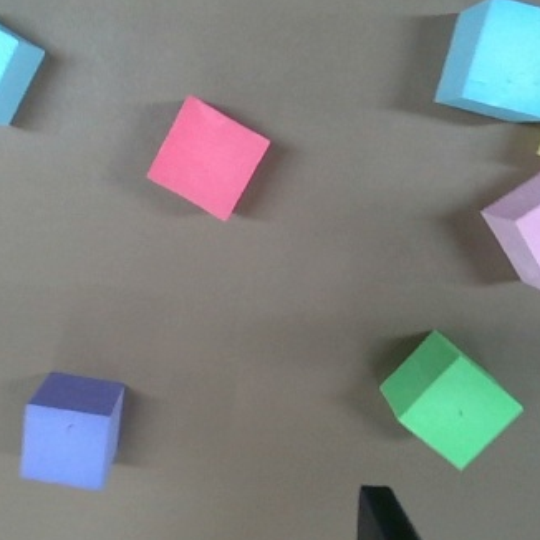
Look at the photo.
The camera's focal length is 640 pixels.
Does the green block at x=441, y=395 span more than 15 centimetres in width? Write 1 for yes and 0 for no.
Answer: 0
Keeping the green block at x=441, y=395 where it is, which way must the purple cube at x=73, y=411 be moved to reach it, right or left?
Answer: Right.
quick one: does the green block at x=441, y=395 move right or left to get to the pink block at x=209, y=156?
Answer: Left.
